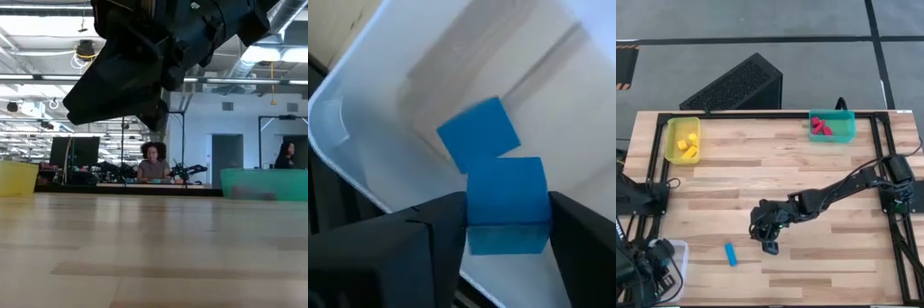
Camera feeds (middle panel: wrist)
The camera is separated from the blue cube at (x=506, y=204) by 10 cm.
